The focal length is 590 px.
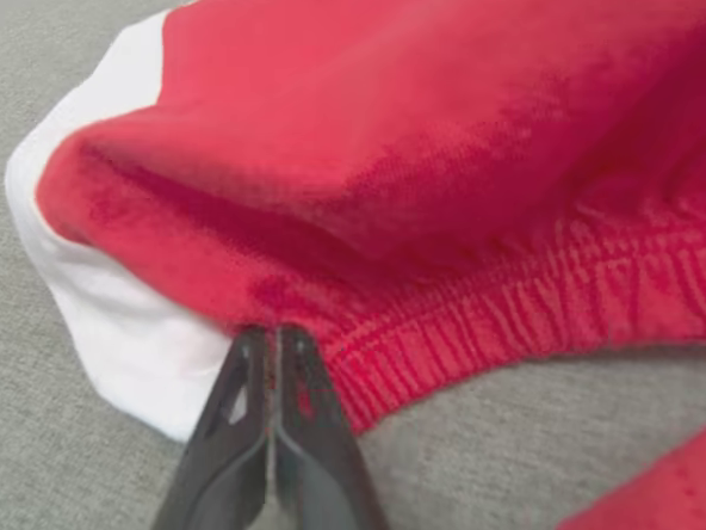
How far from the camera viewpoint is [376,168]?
0.09 meters

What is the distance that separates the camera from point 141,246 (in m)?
0.11

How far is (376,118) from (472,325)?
3.9 cm

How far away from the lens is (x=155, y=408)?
0.358 feet

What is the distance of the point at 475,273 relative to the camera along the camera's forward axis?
104 mm

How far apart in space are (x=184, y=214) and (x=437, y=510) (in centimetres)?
6.6

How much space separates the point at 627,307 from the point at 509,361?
20 millimetres

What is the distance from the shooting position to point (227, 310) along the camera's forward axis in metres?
0.10

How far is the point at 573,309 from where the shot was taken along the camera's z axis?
102mm

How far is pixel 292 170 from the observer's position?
0.09 metres

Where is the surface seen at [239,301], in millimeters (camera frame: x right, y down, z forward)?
(-21, 6, 105)

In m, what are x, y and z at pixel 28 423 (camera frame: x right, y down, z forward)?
(-0.073, 0.036, 0.122)

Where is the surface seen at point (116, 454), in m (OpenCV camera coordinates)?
(-0.048, 0.038, 0.112)

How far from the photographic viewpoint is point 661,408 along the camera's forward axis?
3.67 inches

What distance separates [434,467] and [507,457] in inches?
0.44

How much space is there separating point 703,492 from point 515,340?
3.4cm

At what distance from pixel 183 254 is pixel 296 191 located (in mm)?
28

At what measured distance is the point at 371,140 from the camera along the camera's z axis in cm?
9.1
